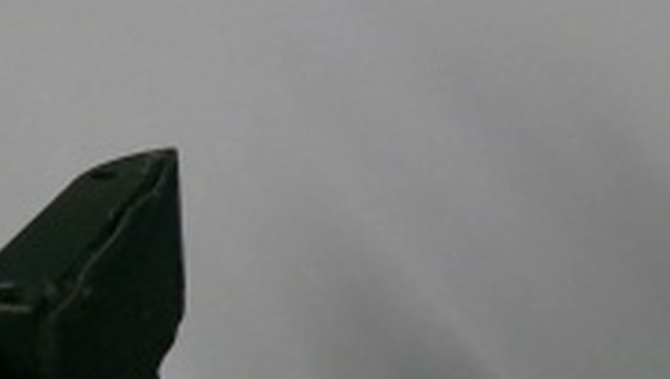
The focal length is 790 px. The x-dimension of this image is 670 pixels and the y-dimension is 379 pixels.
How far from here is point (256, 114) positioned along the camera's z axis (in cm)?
19.1

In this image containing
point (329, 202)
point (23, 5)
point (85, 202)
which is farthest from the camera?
point (23, 5)

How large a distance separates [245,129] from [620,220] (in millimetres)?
88

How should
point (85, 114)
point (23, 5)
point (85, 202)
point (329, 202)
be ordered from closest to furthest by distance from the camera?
point (85, 202), point (329, 202), point (85, 114), point (23, 5)

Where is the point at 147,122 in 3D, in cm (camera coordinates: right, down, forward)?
(-4.5, -1.7, 19.4)

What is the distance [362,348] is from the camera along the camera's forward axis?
0.160 m

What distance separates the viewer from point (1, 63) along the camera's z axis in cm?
20.9

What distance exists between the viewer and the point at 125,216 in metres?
0.084

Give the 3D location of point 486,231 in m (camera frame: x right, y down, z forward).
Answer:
(0.032, 0.009, 0.168)

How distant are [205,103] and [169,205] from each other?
4.03 inches

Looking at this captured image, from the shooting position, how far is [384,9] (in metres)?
0.202

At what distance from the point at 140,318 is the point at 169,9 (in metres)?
0.140

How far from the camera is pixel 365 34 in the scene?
0.199m

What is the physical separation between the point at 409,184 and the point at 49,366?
0.381 ft

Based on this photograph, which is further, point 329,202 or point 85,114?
point 85,114

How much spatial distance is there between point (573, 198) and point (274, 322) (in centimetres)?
6.9

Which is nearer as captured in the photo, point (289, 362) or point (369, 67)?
point (289, 362)

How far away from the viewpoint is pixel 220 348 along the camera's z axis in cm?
16.4

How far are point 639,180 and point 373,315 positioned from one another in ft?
0.212

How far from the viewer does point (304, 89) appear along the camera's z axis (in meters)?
0.193

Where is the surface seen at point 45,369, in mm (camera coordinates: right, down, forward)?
(-24, 15, 69)

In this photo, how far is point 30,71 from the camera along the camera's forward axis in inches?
8.15

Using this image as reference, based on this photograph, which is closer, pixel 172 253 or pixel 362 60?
pixel 172 253
